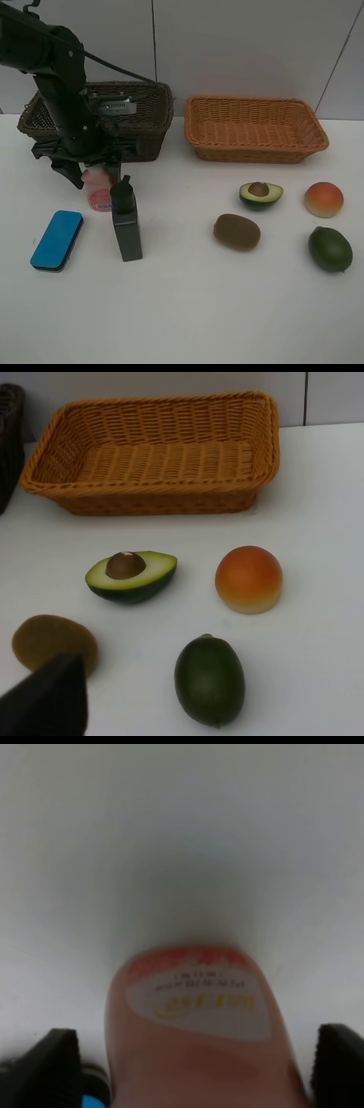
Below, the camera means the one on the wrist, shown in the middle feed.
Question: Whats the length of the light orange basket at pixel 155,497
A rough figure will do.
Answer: approx. 12 inches

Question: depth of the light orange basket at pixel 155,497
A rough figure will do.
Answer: approx. 21 inches

